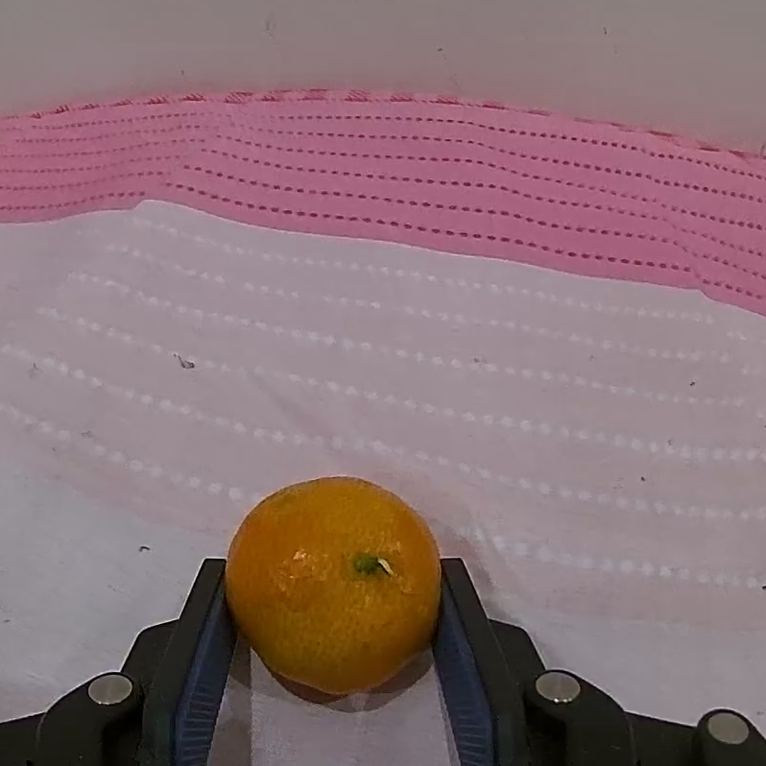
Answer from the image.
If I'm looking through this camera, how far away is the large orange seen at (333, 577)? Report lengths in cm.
9.7
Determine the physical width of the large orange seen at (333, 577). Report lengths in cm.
3.9
